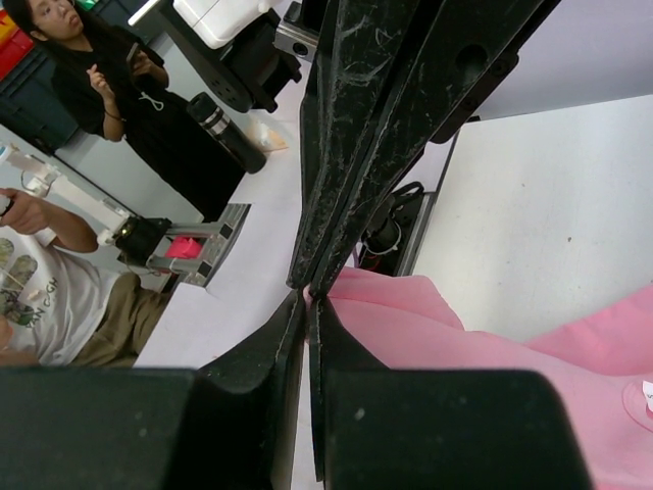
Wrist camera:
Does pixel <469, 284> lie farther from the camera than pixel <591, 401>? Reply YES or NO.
YES.
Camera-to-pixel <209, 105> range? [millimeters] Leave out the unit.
952
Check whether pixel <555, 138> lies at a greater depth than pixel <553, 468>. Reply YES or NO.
YES.
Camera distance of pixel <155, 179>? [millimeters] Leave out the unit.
2351
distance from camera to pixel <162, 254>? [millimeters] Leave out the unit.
1109
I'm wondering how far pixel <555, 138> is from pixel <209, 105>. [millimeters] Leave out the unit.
740
